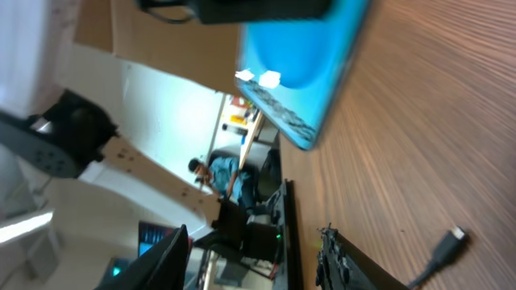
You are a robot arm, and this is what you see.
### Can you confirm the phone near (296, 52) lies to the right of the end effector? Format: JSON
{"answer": true}

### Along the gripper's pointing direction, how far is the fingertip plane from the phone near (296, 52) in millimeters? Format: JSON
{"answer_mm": 53}

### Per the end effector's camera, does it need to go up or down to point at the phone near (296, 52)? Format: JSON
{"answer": "up"}

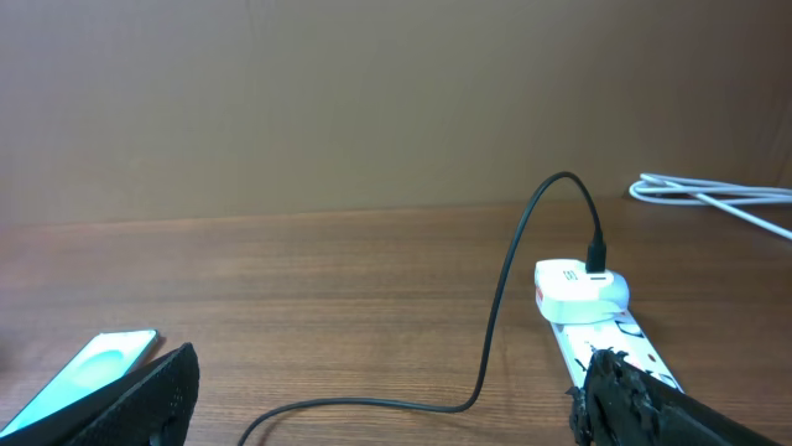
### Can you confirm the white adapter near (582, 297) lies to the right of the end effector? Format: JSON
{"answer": true}

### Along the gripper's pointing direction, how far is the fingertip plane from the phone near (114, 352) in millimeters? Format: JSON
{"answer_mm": 207}

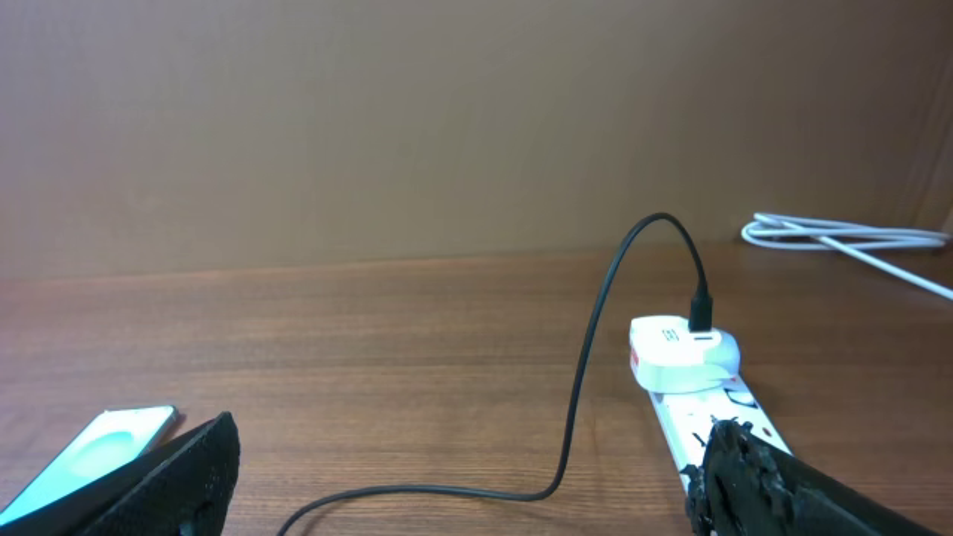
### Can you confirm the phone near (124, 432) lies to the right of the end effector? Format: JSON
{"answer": false}

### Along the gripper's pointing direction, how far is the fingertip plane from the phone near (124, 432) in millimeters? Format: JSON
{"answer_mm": 203}

